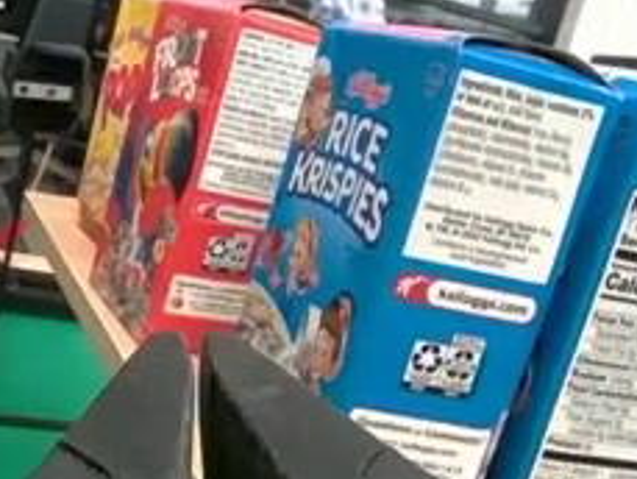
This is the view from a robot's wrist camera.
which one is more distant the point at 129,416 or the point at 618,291 point at 618,291
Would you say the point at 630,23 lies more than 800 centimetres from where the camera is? no
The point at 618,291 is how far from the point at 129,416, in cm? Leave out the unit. 16.5
